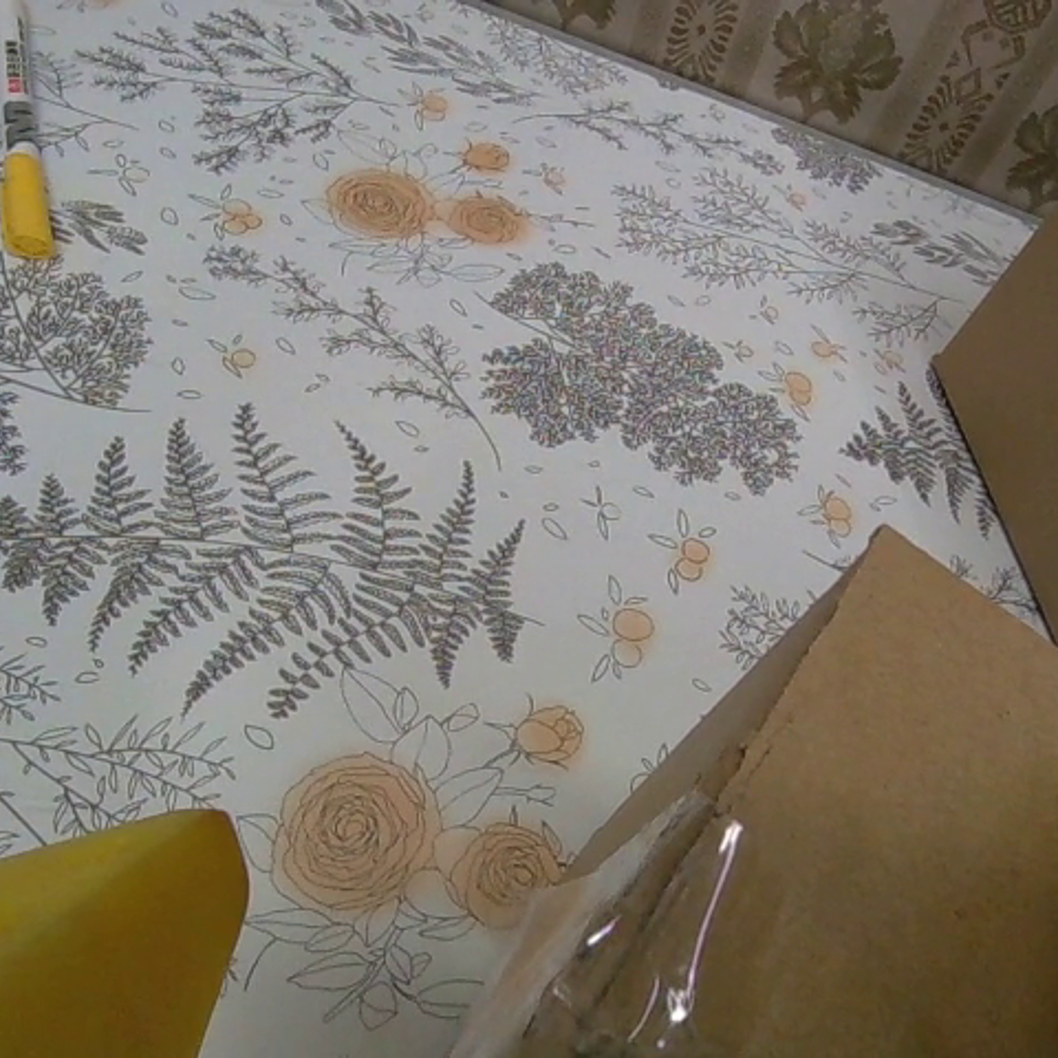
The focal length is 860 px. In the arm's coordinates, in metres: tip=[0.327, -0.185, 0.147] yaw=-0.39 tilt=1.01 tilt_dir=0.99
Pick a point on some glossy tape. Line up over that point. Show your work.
Glossy tape: pixel (642, 953)
Where the gripper would land: (669, 844)
Gap right in the picture ≈ -0.006 m
Gap up in the picture ≈ -0.011 m
Picture right, in the arm's axes = (cos(yaw), sin(yaw)) = (cos(-0.39), sin(-0.39)) = (0.925, -0.380)
Picture up, in the arm's axes = (-sin(yaw), cos(yaw)) = (0.380, 0.925)
Move = gap right · picture right + gap up · picture up = -0.006 · (0.925, -0.380) + (-0.011) · (0.380, 0.925) = (-0.010, -0.008) m
New position = tip + move = (0.327, -0.185) + (-0.010, -0.008) = (0.317, -0.193) m
Distance to move = √((-0.010)² + (-0.008)²) = 0.013 m
Lined up already (within 0.02 m)? 0.013 < 0.02, so yes
